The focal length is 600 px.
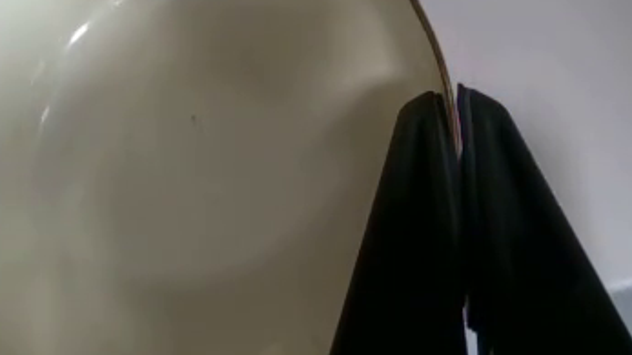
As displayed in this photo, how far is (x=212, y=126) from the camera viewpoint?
0.585 feet

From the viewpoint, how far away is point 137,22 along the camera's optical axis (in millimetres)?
180

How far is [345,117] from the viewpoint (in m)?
0.16

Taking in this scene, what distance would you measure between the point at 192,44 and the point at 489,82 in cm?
8.7

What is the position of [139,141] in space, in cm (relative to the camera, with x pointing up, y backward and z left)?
(1.1, -18.4, 5.1)

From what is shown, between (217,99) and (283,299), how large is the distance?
0.196 feet

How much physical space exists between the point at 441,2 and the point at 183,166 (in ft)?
0.30

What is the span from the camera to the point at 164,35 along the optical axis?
0.18 metres

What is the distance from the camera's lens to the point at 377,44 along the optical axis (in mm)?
155

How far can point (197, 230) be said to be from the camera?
0.18 meters

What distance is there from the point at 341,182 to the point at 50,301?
8.9 cm

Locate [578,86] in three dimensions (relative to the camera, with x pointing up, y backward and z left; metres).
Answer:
(0.026, -0.160, -0.075)

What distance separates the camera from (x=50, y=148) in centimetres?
18.6

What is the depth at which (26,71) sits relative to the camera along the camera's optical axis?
182mm

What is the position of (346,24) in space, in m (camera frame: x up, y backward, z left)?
(0.041, -0.158, -0.008)

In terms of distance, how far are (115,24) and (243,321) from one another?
0.305 ft

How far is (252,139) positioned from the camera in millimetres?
175

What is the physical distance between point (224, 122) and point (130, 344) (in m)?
0.07
